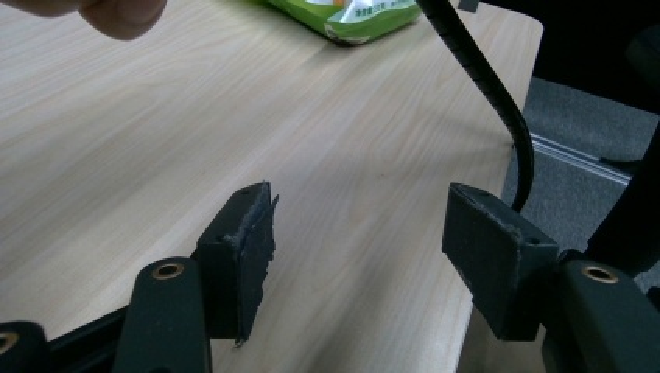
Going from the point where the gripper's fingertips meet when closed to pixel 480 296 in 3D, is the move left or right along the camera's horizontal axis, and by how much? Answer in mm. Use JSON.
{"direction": "right", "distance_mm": 27}

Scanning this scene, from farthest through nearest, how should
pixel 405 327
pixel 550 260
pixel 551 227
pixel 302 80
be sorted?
pixel 551 227, pixel 302 80, pixel 405 327, pixel 550 260

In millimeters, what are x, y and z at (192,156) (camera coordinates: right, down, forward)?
(-81, -18, 201)

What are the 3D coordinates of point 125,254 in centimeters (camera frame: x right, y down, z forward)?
(-9.6, 3.2, 15.9)

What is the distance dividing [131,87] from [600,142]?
4.957ft

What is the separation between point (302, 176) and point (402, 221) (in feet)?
0.20

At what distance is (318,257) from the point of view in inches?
6.52

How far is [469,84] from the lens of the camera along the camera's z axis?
0.904 ft

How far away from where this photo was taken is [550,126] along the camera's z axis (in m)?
1.26

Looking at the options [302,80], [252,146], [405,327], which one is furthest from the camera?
[302,80]

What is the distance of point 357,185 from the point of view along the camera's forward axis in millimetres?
197

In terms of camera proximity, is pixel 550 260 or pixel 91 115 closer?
pixel 550 260

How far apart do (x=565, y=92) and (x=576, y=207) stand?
667 mm

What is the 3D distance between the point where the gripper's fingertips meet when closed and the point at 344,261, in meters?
0.06

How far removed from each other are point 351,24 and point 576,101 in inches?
60.00

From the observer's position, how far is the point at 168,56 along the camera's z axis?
26.5 centimetres

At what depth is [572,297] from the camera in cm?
6.1

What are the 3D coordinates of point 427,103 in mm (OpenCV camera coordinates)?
(75, -62, 254)

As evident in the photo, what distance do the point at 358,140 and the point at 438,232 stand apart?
0.258ft

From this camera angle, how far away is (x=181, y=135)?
21.1 cm

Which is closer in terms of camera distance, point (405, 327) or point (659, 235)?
point (405, 327)

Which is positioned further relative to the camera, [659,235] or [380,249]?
[659,235]

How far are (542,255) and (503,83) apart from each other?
258mm

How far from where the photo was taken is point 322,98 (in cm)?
24.7

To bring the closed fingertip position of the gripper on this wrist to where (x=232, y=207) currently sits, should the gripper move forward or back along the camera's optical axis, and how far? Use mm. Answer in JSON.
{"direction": "back", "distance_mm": 27}

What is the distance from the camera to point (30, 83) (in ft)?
0.76

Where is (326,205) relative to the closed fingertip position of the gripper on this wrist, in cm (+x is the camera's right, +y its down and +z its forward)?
(-1.2, 0.4, 7.4)
